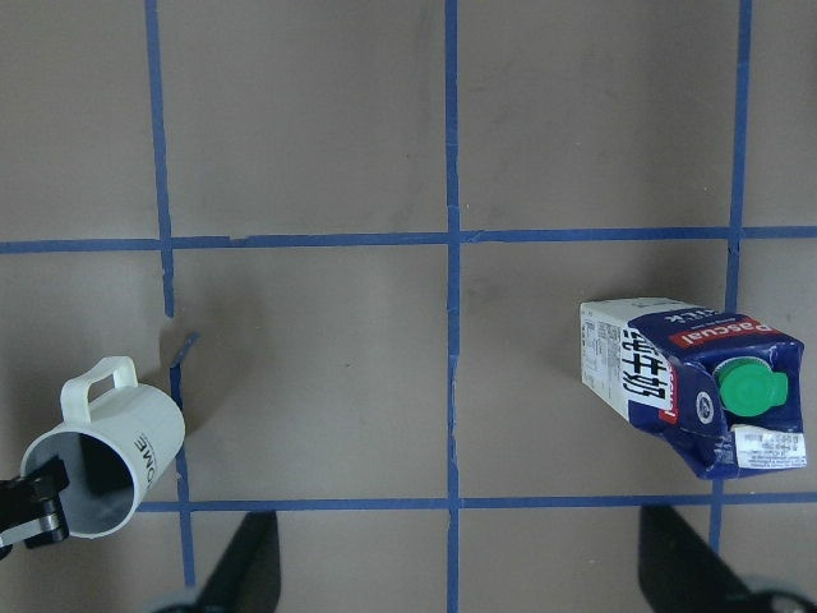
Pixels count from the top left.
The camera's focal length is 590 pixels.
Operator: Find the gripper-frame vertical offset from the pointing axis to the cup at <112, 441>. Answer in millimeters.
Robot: Shift 65 mm down.
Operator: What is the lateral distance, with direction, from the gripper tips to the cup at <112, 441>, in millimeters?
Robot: That's 221 mm left.
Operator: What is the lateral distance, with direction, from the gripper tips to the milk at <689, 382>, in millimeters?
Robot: That's 150 mm right.
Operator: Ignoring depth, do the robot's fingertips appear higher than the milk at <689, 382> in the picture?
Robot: No.
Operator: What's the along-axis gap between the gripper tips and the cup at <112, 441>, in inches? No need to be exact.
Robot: Close to 10 in.
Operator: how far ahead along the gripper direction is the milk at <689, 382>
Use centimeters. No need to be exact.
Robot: About 19 cm, forward only.
